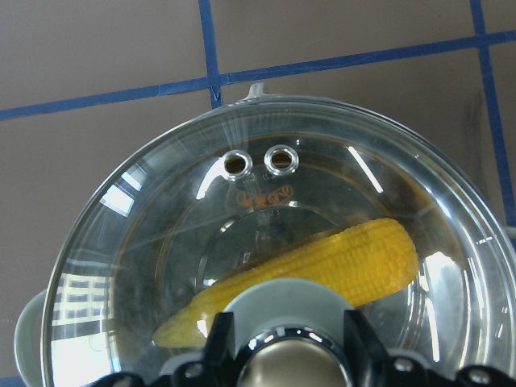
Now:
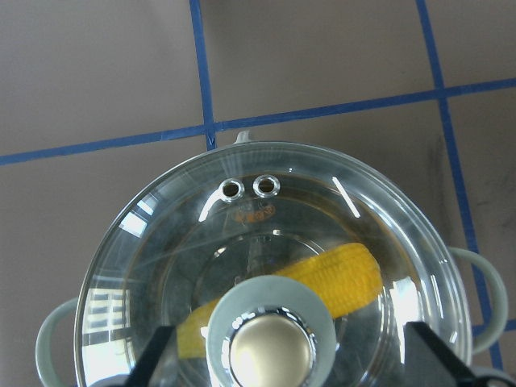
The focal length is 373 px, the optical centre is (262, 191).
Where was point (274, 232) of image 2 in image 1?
[290, 204]
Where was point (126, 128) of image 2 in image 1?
[117, 81]
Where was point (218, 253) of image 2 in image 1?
[224, 228]
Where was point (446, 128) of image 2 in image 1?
[486, 81]
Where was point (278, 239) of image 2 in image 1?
[294, 212]
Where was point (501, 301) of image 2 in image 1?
out of view
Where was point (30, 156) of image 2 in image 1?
[8, 115]
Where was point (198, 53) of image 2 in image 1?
out of view
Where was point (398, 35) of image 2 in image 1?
out of view
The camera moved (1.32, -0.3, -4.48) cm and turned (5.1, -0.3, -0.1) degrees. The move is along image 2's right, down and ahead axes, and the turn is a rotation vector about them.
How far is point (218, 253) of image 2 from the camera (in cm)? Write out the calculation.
Same point in image 1: (224, 228)
Lens distortion: small
Corrected for the turn = (224, 228) rotated by (-5.1, 0.3, 0.1) degrees = (225, 262)
Shift in y = 262 − 253 = 9 px, too small to triangulate
Depth ≈ 31.5 cm
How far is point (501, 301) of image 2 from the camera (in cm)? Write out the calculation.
Same point in image 1: out of view, so can't triangulate
Depth ≈ 24.2 cm
